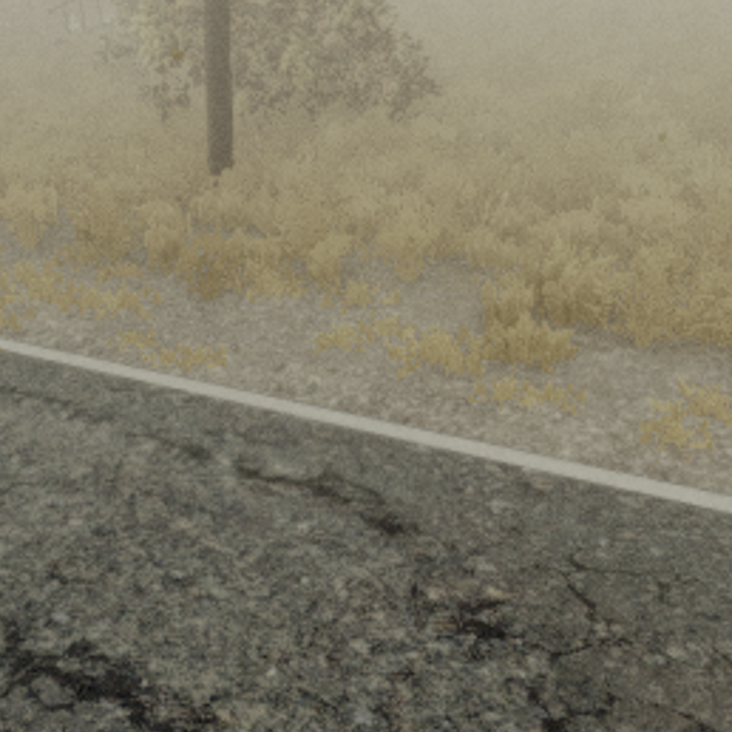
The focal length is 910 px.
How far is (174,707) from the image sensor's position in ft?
11.4

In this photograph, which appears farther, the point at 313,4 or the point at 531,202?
the point at 313,4

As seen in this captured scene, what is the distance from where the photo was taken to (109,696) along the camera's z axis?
3506 millimetres

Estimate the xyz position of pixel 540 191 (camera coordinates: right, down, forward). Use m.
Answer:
(1.66, -1.71, 9.46)

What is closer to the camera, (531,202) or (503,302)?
(503,302)

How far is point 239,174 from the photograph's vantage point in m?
9.62

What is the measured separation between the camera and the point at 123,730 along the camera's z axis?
11.0 ft

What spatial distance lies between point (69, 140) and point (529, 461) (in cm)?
892

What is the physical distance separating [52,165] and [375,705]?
8971 millimetres

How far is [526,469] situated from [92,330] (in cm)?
382

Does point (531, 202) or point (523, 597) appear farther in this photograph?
point (531, 202)

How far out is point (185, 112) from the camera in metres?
13.2

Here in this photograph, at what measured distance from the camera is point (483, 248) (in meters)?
7.89

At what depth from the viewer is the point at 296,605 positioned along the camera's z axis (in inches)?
158

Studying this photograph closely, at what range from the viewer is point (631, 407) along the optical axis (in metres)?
5.97

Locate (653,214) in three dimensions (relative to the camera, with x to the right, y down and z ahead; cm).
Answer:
(232, -124, 802)

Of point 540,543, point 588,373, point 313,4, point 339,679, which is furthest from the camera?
point 313,4

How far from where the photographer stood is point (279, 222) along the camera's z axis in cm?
886

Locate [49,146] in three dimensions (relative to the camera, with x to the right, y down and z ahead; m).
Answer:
(-4.06, -2.79, 11.21)

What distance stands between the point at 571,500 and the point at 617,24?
14.8 m

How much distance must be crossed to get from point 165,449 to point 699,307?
363 cm

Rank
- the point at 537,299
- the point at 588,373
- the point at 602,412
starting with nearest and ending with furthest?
the point at 602,412 < the point at 588,373 < the point at 537,299

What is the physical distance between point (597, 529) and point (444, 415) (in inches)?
59.2
